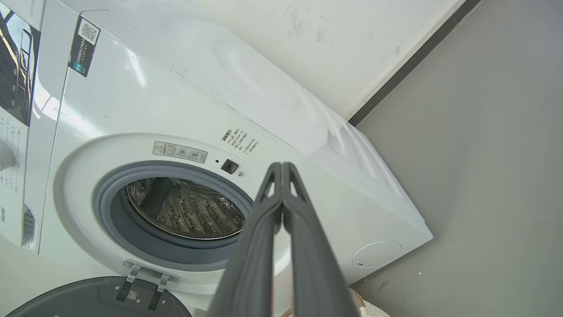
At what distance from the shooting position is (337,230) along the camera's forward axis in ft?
1.475

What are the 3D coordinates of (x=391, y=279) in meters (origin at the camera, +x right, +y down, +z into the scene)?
(0.272, 0.300, 0.537)

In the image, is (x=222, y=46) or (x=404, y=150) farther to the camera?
(x=404, y=150)

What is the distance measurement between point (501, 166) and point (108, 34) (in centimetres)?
73.2

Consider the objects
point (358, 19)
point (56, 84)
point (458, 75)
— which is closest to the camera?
point (56, 84)

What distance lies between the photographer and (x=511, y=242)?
387 millimetres

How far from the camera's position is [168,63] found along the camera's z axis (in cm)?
27.0

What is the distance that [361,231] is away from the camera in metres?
0.456

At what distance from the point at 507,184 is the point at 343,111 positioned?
0.623 meters

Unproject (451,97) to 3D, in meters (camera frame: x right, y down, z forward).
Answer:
(0.516, -0.186, 0.654)

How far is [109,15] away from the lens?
26.0 centimetres

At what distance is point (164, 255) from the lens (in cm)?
54.6

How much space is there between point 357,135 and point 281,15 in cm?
50.3

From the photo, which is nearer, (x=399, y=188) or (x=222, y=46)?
(x=222, y=46)

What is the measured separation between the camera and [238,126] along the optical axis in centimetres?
31.0

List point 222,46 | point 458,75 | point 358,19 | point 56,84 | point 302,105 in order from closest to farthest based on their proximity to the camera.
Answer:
point 56,84, point 222,46, point 302,105, point 458,75, point 358,19

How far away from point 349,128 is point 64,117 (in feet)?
2.464

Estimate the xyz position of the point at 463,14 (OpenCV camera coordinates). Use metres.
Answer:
(0.647, -0.512, 0.745)

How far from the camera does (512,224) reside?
399 millimetres

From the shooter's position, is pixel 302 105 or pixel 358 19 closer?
pixel 302 105

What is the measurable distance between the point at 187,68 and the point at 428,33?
0.887 metres

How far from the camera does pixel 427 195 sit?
1.881 feet

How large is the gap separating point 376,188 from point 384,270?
0.252m
